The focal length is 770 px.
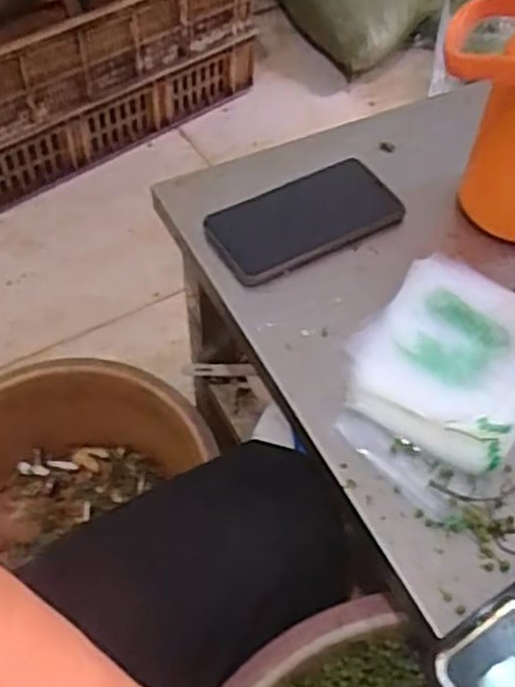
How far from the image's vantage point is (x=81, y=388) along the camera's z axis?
93.7cm

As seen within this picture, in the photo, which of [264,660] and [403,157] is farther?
[403,157]

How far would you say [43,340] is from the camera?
1.160 metres

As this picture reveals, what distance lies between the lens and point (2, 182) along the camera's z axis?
132.7cm

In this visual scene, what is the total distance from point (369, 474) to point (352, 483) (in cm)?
1.5

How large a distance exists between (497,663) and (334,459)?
0.153 metres

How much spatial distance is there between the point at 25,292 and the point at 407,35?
97.6 cm

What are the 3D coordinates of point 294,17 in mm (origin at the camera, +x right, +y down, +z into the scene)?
(93, -812, 1895)

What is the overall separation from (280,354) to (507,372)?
0.158 metres

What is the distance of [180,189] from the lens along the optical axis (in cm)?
64.6

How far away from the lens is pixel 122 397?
932 mm

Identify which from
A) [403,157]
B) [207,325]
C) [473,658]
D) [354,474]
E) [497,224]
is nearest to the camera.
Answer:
[473,658]

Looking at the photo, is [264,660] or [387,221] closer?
[264,660]

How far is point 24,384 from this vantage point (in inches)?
36.89

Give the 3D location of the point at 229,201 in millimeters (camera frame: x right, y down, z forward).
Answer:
(-22, -116, 626)

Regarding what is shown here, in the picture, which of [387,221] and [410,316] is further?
[387,221]

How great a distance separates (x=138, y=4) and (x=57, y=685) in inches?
44.75

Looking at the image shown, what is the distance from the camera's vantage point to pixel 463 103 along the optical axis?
690mm

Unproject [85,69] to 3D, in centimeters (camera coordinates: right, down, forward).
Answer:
(-27.5, -44.1, 124.3)

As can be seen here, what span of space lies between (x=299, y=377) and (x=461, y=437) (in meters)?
0.117

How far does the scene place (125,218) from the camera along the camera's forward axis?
1297 millimetres

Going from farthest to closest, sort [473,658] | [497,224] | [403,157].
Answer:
[403,157], [497,224], [473,658]

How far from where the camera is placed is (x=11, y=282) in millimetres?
1205
